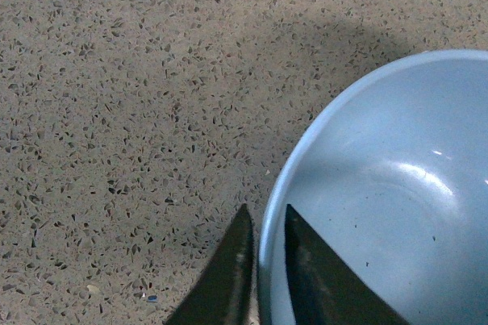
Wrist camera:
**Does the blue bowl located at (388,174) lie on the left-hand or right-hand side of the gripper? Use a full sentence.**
In the photo, the blue bowl is found to the right of the gripper.

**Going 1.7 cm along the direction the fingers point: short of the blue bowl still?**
Yes.

